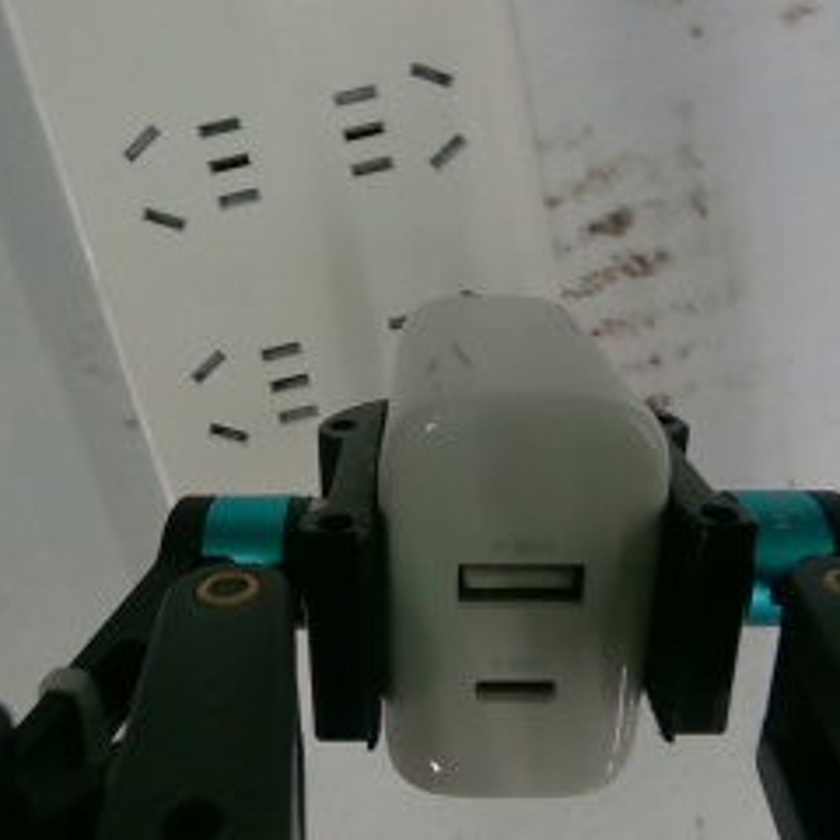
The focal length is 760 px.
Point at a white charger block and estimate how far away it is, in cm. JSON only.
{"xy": [519, 540], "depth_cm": 8.1}
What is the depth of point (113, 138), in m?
0.136
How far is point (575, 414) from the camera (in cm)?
7.8
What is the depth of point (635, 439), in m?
0.079
